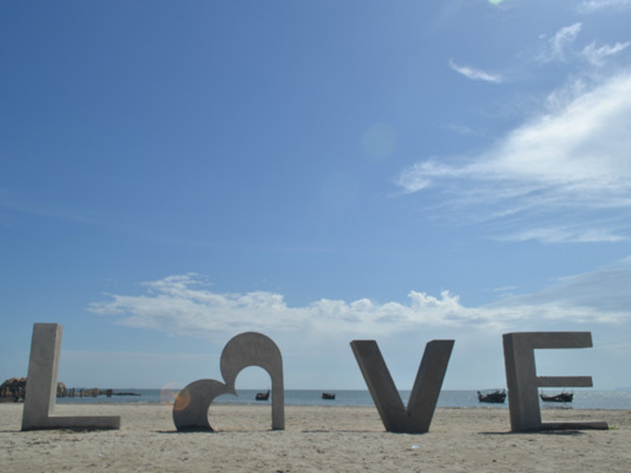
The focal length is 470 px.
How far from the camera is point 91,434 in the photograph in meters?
10.8

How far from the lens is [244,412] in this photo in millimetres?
25131

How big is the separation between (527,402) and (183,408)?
9201 millimetres

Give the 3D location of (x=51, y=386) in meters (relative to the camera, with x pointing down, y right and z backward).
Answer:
(3.87, -6.79, -11.92)

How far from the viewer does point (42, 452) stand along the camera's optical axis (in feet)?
27.6

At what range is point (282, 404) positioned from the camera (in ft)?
42.3

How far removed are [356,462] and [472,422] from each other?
12.6 metres

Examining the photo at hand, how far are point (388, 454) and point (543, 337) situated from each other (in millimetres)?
6884

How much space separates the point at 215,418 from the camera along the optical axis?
19.4 metres

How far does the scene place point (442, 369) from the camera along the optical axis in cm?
1278

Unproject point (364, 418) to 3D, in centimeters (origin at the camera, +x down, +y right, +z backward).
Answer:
(828, 222, -2139)

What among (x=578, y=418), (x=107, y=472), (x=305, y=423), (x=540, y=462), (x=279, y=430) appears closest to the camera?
(x=107, y=472)

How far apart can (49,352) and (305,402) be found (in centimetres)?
4764

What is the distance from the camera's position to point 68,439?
10.0 meters

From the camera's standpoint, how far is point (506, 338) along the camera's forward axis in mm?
13478

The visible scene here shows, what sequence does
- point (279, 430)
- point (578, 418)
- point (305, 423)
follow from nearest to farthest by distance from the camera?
point (279, 430) → point (305, 423) → point (578, 418)

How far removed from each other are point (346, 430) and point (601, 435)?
21.7 feet

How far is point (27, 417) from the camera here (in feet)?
38.0

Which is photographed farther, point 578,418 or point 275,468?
point 578,418

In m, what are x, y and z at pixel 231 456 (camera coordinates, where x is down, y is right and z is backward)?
(3.92, -1.49, -8.30)

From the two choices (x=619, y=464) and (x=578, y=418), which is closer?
(x=619, y=464)

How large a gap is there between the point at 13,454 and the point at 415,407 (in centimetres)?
907

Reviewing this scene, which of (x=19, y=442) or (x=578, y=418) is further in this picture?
(x=578, y=418)
